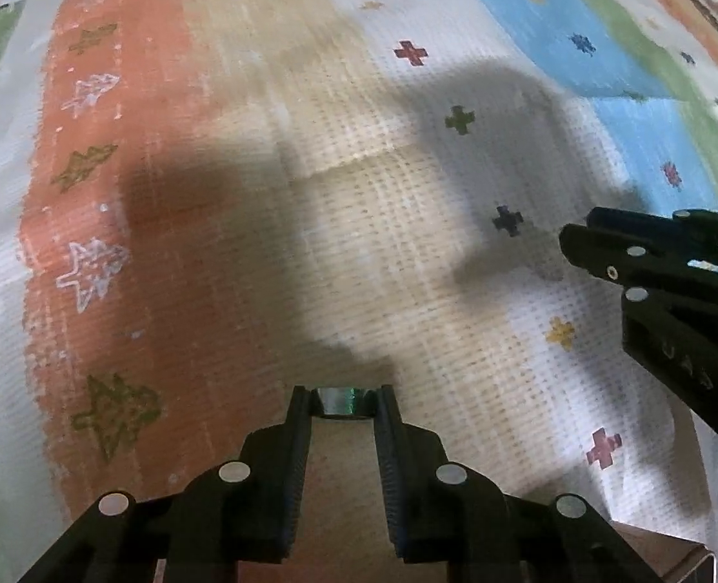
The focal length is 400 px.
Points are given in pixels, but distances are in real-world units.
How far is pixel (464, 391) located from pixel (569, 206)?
11 cm
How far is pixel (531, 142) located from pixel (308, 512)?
20 cm
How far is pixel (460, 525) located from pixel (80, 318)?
17 cm
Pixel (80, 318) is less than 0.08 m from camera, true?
no
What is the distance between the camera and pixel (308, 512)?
13 cm
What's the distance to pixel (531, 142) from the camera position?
18 cm
